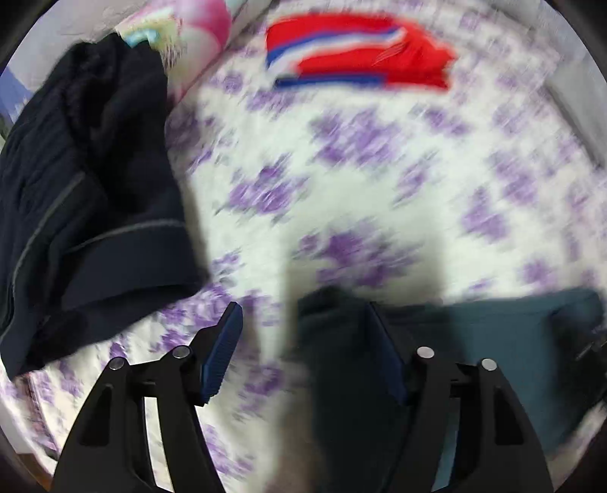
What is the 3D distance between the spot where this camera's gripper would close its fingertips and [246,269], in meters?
0.039

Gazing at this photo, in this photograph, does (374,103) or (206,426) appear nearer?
(206,426)

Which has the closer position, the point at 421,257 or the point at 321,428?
the point at 321,428

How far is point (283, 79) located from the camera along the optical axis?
0.189 meters

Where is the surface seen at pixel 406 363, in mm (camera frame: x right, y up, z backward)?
(35, -38, -66)

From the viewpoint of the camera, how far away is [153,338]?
11.6 cm

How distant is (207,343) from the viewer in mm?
78

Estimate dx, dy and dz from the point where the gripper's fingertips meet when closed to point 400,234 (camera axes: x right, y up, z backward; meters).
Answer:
(0.060, 0.044, -0.002)

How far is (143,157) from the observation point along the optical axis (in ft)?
0.349

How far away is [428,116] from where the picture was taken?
16.4cm

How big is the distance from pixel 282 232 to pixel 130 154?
0.340 ft

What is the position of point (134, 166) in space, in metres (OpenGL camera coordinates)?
(-0.094, 0.047, -0.101)

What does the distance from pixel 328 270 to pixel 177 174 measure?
130mm

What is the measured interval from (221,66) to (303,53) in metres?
0.095

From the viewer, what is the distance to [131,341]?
0.363 ft

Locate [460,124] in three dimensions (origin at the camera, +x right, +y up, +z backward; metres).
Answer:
(0.151, 0.119, -0.160)

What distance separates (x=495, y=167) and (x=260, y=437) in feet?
0.875

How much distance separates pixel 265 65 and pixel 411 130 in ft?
0.589

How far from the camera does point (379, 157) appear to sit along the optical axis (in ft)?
0.497

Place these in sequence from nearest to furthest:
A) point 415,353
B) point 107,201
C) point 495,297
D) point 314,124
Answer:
point 415,353
point 107,201
point 495,297
point 314,124

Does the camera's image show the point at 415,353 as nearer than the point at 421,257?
Yes

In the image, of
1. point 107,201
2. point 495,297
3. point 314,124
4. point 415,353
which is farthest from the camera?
point 314,124

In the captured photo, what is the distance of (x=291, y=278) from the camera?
4.99 inches

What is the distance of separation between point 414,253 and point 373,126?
0.345 ft

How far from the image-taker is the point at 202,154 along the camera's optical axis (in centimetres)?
15.8

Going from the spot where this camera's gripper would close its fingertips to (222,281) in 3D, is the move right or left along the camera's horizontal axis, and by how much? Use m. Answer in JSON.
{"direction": "left", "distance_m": 0.046}

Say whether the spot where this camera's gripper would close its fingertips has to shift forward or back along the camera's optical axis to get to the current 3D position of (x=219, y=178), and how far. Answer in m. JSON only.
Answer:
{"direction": "forward", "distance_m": 0.022}
